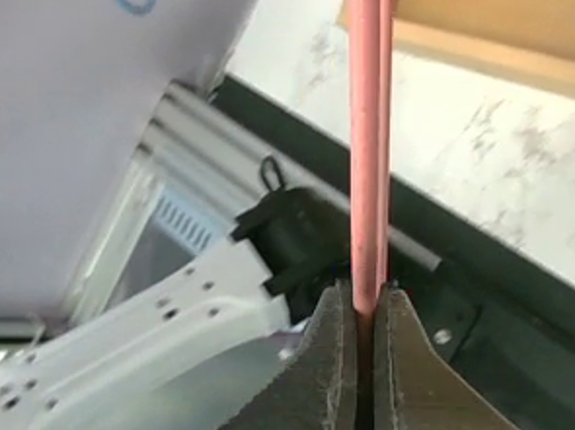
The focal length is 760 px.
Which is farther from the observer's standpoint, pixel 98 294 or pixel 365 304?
pixel 98 294

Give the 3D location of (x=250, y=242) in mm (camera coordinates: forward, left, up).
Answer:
(521, 23, -18)

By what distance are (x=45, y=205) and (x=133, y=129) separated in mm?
114

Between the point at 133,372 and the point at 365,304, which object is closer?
the point at 365,304

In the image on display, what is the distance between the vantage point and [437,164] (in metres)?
0.612

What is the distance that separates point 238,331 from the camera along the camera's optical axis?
0.507 meters

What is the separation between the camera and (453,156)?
1.985ft

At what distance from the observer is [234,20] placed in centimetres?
77.3

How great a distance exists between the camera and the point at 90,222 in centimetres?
83.2

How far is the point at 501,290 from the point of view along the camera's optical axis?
0.566 m

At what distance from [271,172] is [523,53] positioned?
0.261 metres

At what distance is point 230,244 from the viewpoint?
522 mm

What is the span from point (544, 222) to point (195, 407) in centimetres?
36.9

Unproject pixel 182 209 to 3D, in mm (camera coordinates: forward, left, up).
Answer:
(774, 102, 6)

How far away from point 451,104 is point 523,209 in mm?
108

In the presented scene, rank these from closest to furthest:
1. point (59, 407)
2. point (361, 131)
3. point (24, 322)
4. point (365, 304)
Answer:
point (361, 131)
point (365, 304)
point (59, 407)
point (24, 322)

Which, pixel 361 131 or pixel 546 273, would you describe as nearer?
pixel 361 131

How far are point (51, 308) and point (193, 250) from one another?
0.648 ft

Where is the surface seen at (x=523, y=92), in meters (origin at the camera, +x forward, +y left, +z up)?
(0.575, -0.184, 0.096)

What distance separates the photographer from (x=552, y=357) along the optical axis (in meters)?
0.531

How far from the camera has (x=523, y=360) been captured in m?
0.543

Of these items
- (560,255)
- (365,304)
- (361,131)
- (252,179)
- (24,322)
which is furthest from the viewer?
(24,322)

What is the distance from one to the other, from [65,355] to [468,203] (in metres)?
0.312
